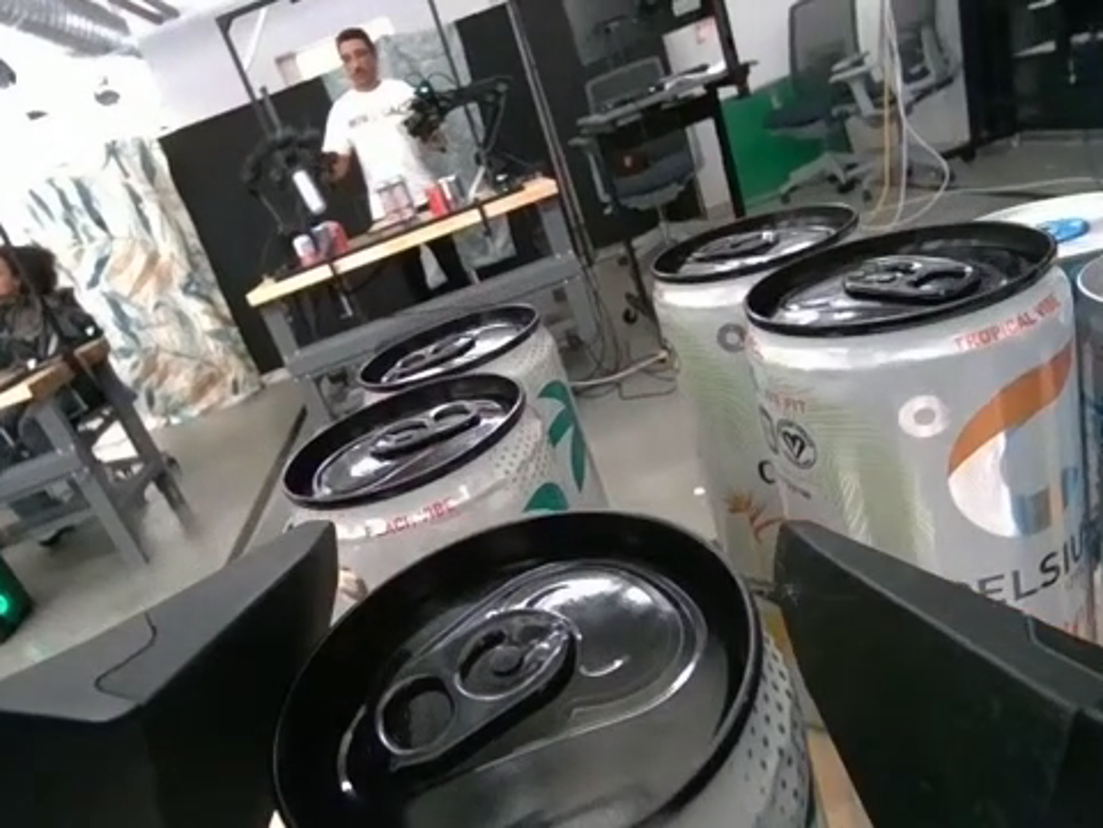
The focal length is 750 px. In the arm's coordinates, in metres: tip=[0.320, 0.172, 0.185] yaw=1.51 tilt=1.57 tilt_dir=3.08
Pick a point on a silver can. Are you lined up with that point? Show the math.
Silver can: pixel (1090, 221)
Where the gripper would land if it went straight down: (551, 551)
Gap right in the image ≈ 0.151 m
Gap up in the image ≈ 0.099 m
Image right, in the arm's axes = (cos(yaw), sin(yaw)) = (cos(1.51), sin(1.51)) = (0.061, 0.998)
Image up, in the arm's axes = (-sin(yaw), cos(yaw)) = (-0.998, 0.061)
Move = gap right * image right + gap up * image up = 0.151 * (0.061, 0.998) + 0.099 * (-0.998, 0.061) = (-0.090, 0.157) m
New position = tip + move = (0.320, 0.172) + (-0.090, 0.157) = (0.230, 0.329) m
Length of the move = sqrt((-0.090)^2 + 0.157^2) = 0.181 m
Lined up (within 0.02 m)? 0.181 >= 0.02, so no
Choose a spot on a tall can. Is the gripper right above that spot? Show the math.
Tall can: pixel (913, 325)
Where the gripper would land if it went straight down: (551, 551)
Gap right in the image ≈ 0.068 m
Gap up in the image ≈ 0.028 m
Image right, in the arm's axes = (cos(yaw), sin(yaw)) = (cos(1.51), sin(1.51)) = (0.061, 0.998)
Image up, in the arm's axes = (-sin(yaw), cos(yaw)) = (-0.998, 0.061)
Move = gap right * image right + gap up * image up = 0.068 * (0.061, 0.998) + 0.028 * (-0.998, 0.061) = (-0.024, 0.070) m
New position = tip + move = (0.320, 0.172) + (-0.024, 0.070) = (0.296, 0.242) m
Length of the move = sqrt((-0.024)^2 + 0.070^2) = 0.074 m
Lined up (within 0.02 m)? 0.074 >= 0.02, so no
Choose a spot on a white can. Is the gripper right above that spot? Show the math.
White can: pixel (492, 341)
Where the gripper would land if it went straight down: (551, 551)
Gap right in the image ≈ -0.006 m
Gap up in the image ≈ 0.107 m
Image right, in the arm's axes = (cos(yaw), sin(yaw)) = (cos(1.51), sin(1.51)) = (0.061, 0.998)
Image up, in the arm's axes = (-sin(yaw), cos(yaw)) = (-0.998, 0.061)
Move = gap right * image right + gap up * image up = -0.006 * (0.061, 0.998) + 0.107 * (-0.998, 0.061) = (-0.107, 0.001) m
New position = tip + move = (0.320, 0.172) + (-0.107, 0.001) = (0.213, 0.173) m
Length of the move = sqrt((-0.107)^2 + 0.001^2) = 0.107 m
Lined up (within 0.02 m)? 0.107 >= 0.02, so no
